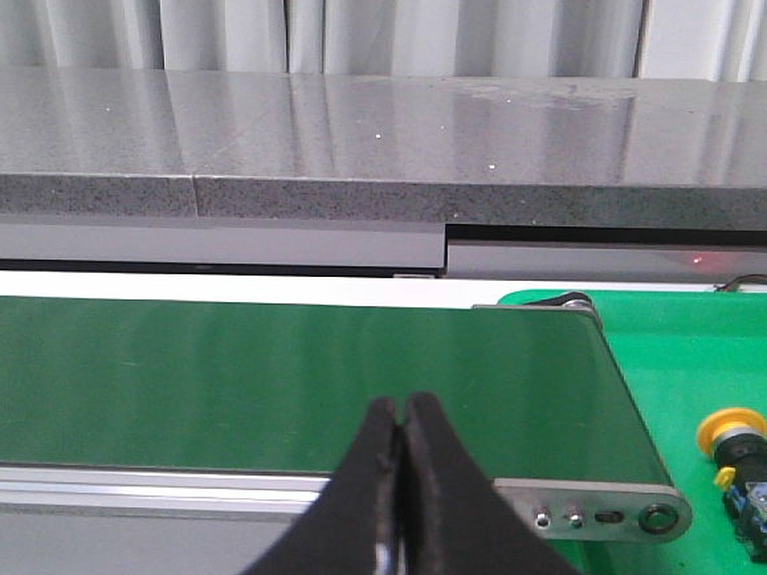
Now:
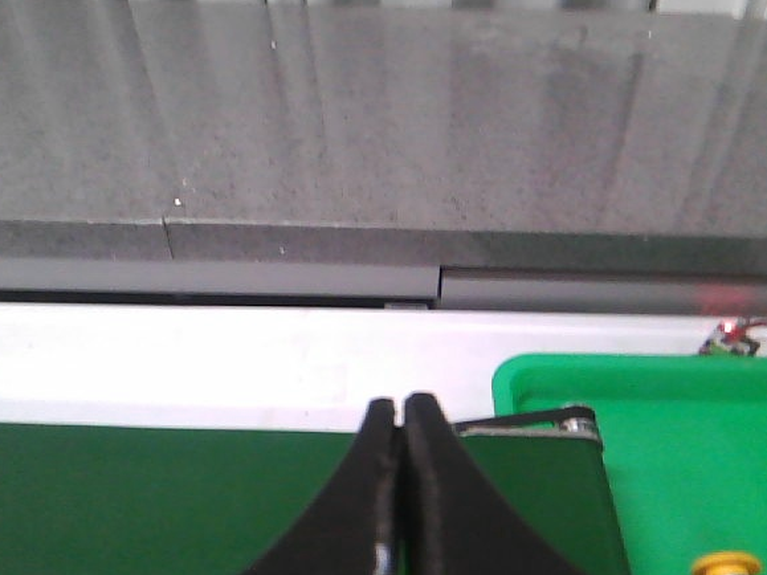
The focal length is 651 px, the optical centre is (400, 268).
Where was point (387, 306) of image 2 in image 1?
[396, 276]
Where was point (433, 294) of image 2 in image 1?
[440, 265]
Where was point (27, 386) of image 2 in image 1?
hidden
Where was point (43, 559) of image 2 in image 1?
[67, 378]
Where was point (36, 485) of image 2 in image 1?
[65, 334]
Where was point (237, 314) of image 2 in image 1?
[254, 276]
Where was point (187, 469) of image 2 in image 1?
[208, 327]
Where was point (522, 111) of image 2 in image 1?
[519, 125]
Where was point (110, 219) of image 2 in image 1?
[144, 175]
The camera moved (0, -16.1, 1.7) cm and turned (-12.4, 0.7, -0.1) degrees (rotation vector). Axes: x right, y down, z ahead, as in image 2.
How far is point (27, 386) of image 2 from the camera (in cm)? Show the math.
In image 1: hidden, so can't triangulate
Depth by eye: about 49.8 cm
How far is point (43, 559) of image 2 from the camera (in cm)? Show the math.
In image 1: (67, 378)
Lens distortion: small
With the camera's turn undone = (67, 378) rotated by (12.4, -0.7, 0.1) degrees = (61, 236)
Parallax in y = 236 - 559 = -323 px
Pixels from centre = 236 - 268 = -32 px
Depth = (focal length * move down - pixels from centre * move ahead) / parallax = (651 * (-16.1) - (-32) * 1.7) / (-323) = (-10481.1 - (-54.4)) / (-323) = -10426.7 / (-323) = 32.3 cm
